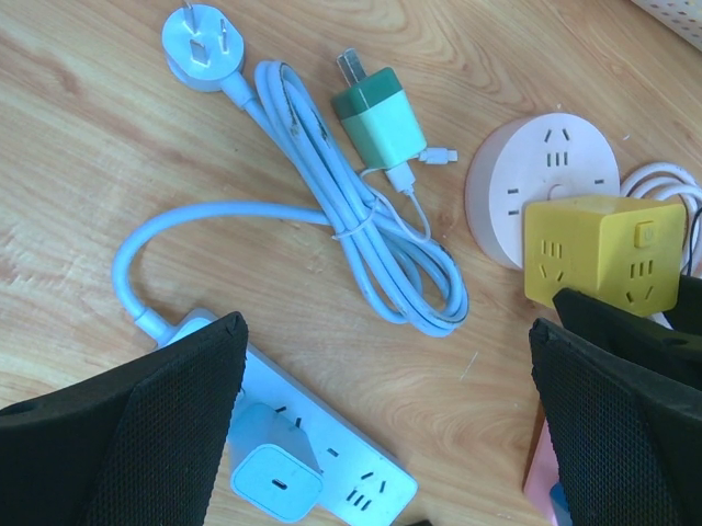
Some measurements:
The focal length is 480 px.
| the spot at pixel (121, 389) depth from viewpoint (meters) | 0.092 |
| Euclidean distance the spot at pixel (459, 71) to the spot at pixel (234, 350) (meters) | 0.223 |
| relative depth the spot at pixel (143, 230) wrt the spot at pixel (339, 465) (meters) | -0.048 |
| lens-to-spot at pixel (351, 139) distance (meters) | 0.267 |
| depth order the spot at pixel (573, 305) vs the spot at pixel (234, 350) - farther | spot at pixel (573, 305) |
